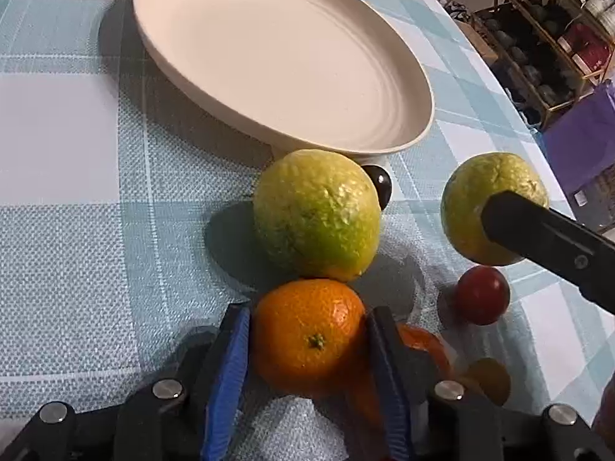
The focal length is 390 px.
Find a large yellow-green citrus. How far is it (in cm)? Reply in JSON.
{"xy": [317, 214], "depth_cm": 12.2}
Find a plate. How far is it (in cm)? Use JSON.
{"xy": [271, 46], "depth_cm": 22.1}
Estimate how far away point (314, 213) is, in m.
0.122
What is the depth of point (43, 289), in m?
0.105
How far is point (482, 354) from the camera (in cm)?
18.4
